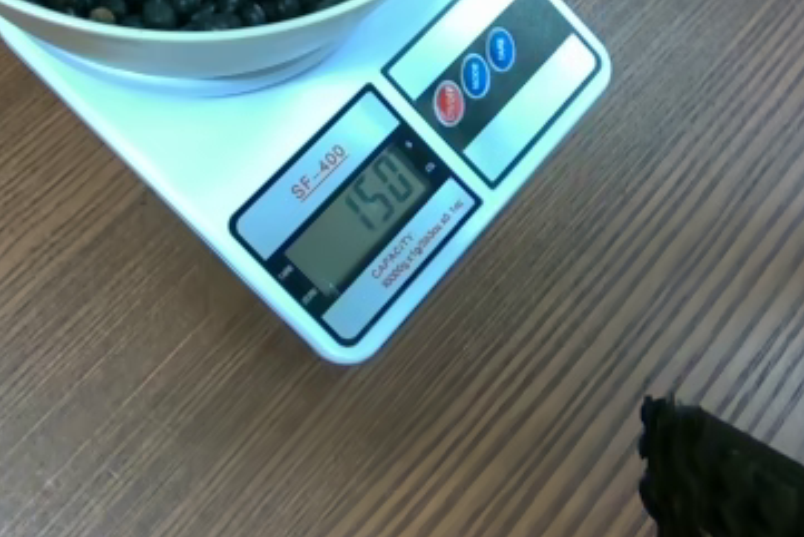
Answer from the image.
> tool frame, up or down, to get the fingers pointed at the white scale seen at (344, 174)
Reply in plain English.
To aim directly at the white scale seen at (344, 174), the end effector must shift, in its own frame, down.
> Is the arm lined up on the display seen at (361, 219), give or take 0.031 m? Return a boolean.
False
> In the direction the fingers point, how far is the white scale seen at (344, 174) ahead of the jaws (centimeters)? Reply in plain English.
The forward offset of the white scale seen at (344, 174) from the gripper's fingertips along the gripper's axis is 14.2 cm.
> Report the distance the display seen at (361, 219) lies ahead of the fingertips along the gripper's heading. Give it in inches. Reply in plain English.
Only counting the approach direction, the display seen at (361, 219) is forward of the fingertip plane by 5.3 in.
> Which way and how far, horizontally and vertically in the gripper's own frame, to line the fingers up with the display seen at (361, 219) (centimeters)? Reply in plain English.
In the end effector's frame, pointing the fingers straight at the display seen at (361, 219) calls for a shift of 1.3 cm to the right and 4.3 cm down.
